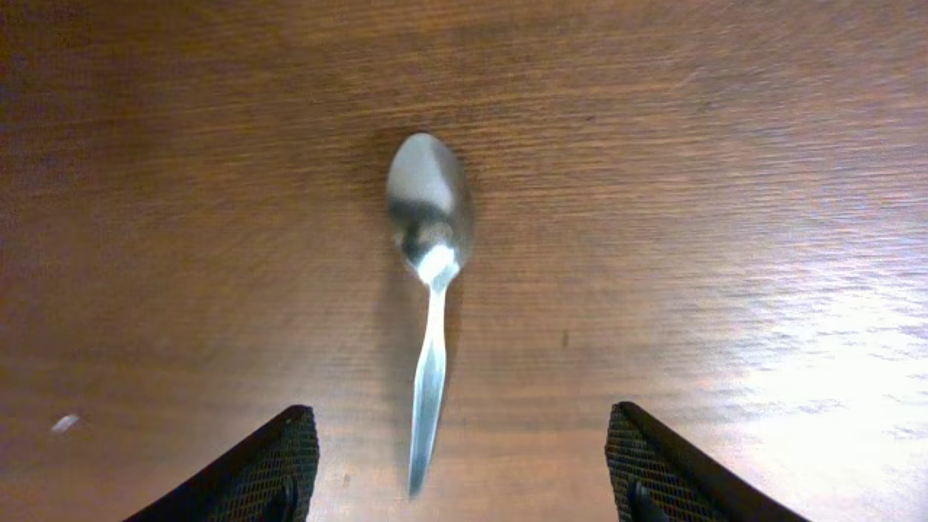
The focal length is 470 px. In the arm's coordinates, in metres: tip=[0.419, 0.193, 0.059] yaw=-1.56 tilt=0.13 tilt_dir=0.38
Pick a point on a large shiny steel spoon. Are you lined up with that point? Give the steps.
Large shiny steel spoon: at (427, 183)
Spot straight below the gripper: (471, 301)
Gap right in the image ≈ -0.014 m
Gap up in the image ≈ 0.040 m
Image right, in the arm's axes = (cos(yaw), sin(yaw)) = (cos(-1.56), sin(-1.56)) = (0.011, -1.000)
Image up, in the arm's axes = (-sin(yaw), cos(yaw)) = (1.000, 0.011)
Move = gap right × image right + gap up × image up = -0.014 × (0.011, -1.000) + 0.040 × (1.000, 0.011) = (0.040, 0.014) m
Target = tip + move = (0.419, 0.193) + (0.040, 0.014) = (0.459, 0.207) m
Distance to move = √(0.040² + 0.014²) = 0.042 m
Lined up (within 0.02 m)? 0.042 ≥ 0.02, so no
